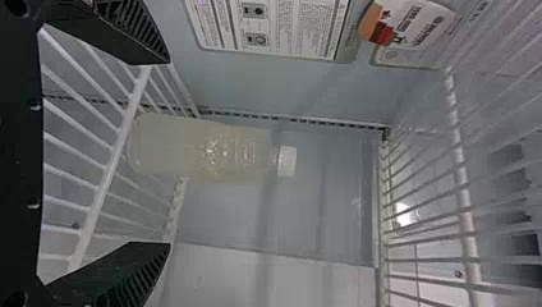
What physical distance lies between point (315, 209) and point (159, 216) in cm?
21.0

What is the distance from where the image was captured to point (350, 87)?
0.323 metres

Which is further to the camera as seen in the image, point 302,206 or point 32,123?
point 302,206

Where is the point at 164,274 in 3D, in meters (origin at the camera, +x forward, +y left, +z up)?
(0.345, 0.139, -0.153)

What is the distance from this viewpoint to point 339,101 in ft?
1.154

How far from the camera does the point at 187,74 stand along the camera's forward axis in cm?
33.9

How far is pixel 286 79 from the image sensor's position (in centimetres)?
32.4

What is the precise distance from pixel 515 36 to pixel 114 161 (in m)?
0.297

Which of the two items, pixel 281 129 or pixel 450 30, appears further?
pixel 281 129

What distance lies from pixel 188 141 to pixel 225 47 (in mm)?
111

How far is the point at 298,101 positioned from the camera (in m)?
0.363

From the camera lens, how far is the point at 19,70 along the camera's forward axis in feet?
0.242

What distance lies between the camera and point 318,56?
283 millimetres

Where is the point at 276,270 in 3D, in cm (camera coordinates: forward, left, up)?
(35.1, -0.2, -15.0)

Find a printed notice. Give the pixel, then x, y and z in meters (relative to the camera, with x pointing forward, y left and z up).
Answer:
(275, 30), at (0.257, 0.000, 0.114)

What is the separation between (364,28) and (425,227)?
0.190 m

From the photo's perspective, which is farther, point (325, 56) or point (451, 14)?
point (325, 56)

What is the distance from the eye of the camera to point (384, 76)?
0.974 feet
